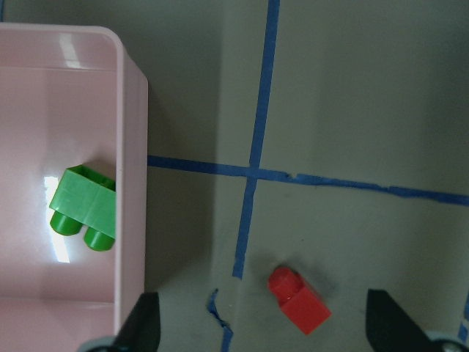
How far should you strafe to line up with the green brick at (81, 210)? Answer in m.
left 0.140

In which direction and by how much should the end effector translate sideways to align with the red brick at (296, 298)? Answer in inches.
right 1.6

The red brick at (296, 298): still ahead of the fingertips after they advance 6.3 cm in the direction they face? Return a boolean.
true

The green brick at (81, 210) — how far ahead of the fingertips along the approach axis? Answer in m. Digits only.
0.125

